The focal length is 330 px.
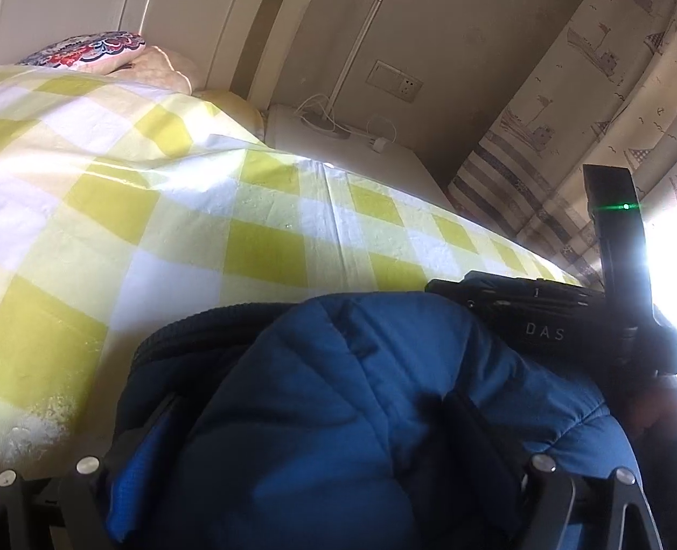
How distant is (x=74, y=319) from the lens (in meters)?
0.116

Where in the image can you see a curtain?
(602, 102)

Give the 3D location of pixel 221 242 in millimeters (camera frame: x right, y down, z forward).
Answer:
(-78, -23, 213)

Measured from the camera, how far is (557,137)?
2.431 feet

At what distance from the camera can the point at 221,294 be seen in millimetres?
185

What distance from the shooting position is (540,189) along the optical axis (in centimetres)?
79.9

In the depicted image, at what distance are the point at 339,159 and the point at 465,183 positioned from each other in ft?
1.325

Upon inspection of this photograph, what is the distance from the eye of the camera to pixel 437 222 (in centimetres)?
38.9

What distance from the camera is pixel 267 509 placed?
62mm

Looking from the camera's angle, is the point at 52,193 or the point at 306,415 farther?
the point at 52,193

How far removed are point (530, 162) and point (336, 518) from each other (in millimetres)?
1011

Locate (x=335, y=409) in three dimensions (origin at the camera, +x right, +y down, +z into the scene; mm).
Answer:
(-1, 37, 87)

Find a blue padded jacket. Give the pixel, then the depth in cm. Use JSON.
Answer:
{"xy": [348, 383], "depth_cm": 9.4}

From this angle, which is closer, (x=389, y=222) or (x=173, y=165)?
(x=173, y=165)

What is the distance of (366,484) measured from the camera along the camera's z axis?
0.250 ft

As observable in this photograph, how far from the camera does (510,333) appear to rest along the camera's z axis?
16.4 centimetres

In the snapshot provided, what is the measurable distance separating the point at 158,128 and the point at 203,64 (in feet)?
2.509

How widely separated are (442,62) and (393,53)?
168 millimetres

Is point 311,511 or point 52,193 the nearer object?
point 311,511

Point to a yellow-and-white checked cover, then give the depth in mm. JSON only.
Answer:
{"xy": [99, 210], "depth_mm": 156}
